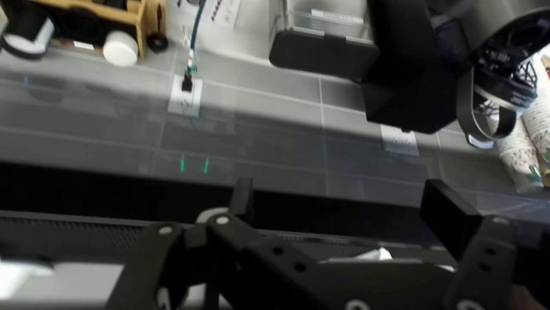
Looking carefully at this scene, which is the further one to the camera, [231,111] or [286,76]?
[286,76]

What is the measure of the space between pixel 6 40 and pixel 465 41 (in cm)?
87.2

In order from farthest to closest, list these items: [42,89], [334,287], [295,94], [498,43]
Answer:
[295,94], [42,89], [498,43], [334,287]

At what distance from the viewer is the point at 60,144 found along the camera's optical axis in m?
0.61

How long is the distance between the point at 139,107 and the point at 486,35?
699 mm

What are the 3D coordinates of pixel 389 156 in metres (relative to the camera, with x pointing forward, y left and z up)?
(0.888, -0.317, -0.001)

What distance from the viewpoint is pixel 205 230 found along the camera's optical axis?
0.12 metres

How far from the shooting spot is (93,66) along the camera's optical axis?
0.70 metres

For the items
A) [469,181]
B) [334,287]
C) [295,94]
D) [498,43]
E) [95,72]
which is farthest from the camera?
[469,181]

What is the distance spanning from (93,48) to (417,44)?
687 mm

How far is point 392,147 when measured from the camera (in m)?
0.90

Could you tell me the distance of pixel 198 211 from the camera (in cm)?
31.3

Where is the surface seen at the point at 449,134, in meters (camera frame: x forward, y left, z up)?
(1.014, -0.552, 0.069)

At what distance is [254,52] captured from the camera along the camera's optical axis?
2.874ft

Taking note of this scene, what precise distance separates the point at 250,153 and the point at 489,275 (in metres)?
0.68

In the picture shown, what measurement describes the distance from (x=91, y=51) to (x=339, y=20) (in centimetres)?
55.9

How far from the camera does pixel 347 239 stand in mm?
355

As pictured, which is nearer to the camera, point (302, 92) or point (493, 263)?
point (493, 263)

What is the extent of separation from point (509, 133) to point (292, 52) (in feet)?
1.49

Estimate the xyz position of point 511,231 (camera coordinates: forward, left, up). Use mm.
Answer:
(108, -80, -26)

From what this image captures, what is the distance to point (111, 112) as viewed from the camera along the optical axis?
2.208 ft

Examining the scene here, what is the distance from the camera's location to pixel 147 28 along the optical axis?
27.92 inches

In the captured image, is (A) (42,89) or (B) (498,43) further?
(A) (42,89)
